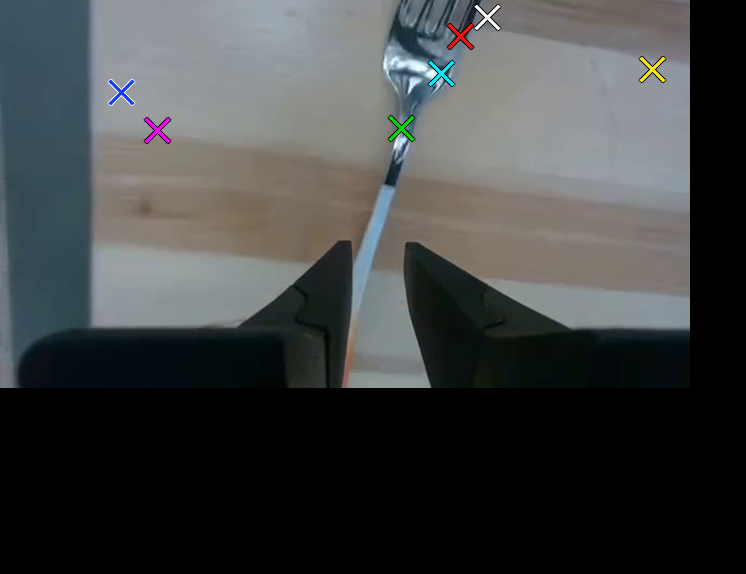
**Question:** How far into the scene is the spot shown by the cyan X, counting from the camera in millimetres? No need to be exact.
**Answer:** 115

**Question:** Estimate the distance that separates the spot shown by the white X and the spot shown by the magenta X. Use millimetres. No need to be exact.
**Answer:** 117

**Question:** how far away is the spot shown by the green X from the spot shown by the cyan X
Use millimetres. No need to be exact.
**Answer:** 22

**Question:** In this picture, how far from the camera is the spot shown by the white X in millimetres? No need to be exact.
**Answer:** 116

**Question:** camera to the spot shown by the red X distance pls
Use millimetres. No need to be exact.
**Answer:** 113

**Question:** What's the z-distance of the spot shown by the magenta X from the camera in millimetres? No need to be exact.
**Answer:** 117

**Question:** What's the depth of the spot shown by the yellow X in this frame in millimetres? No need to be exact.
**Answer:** 125

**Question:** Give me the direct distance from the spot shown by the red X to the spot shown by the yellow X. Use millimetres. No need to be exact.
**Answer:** 75

